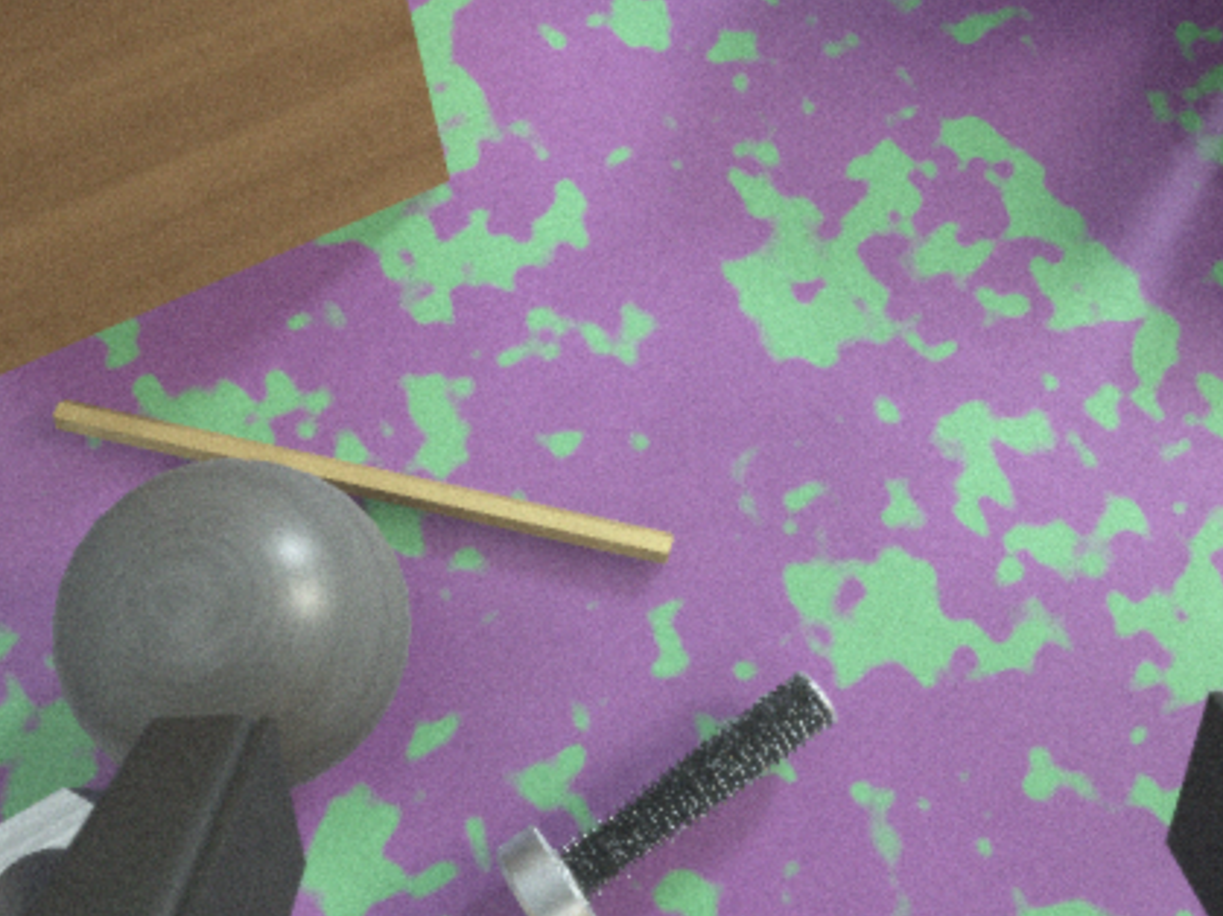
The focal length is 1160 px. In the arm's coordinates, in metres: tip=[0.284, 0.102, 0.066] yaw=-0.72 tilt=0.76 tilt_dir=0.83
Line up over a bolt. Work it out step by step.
Bolt: pixel (652, 818)
Going straight down, the gripper lands at: (701, 788)
Offset right in the image ≈ -0.006 m
Offset up in the image ≈ -0.002 m
Image right, in the arm's axes = (cos(yaw), sin(yaw)) = (cos(-0.72), sin(-0.72)) = (0.752, -0.659)
Image up, in the arm's axes = (-sin(yaw), cos(yaw)) = (0.659, 0.752)
Move = offset right × image right + offset up × image up = -0.006 × (0.752, -0.659) + (-0.002) × (0.659, 0.752) = (-0.006, 0.002) m
Target = tip + move = (0.284, 0.102) + (-0.006, 0.002) = (0.278, 0.104) m
Distance to move = √((-0.006)² + 0.002²) = 0.006 m
Lined up before moving (within 0.02 m)? 0.006 < 0.02, so yes
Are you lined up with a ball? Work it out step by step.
Ball: pixel (234, 611)
Going straight down, the gripper lands at: (701, 788)
Offset right in the image ≈ -0.047 m
Offset up in the image ≈ 0.017 m
Image right, in the arm's axes = (cos(yaw), sin(yaw)) = (cos(-0.72), sin(-0.72)) = (0.752, -0.659)
Image up, in the arm's axes = (-sin(yaw), cos(yaw)) = (0.659, 0.752)
Move = offset right × image right + offset up × image up = -0.047 × (0.752, -0.659) + 0.017 × (0.659, 0.752) = (-0.024, 0.044) m
Target = tip + move = (0.284, 0.102) + (-0.024, 0.044) = (0.260, 0.146) m
Distance to move = √((-0.024)² + 0.044²) = 0.050 m
Lined up (within 0.02 m)? 0.050 ≥ 0.02, so no
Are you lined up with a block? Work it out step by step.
Block: pixel (48, 59)
Going straight down, the gripper lands at: (701, 788)
Offset right in the image ≈ -0.064 m
Offset up in the image ≈ 0.070 m
Image right, in the arm's axes = (cos(yaw), sin(yaw)) = (cos(-0.72), sin(-0.72)) = (0.752, -0.659)
Image up, in the arm's axes = (-sin(yaw), cos(yaw)) = (0.659, 0.752)
Move = offset right × image right + offset up × image up = -0.064 × (0.752, -0.659) + 0.070 × (0.659, 0.752) = (-0.002, 0.095) m
Target = tip + move = (0.284, 0.102) + (-0.002, 0.095) = (0.282, 0.197) m
Distance to move = √((-0.002)² + 0.095²) = 0.095 m
Lined up (within 0.02 m)? 0.095 ≥ 0.02, so no
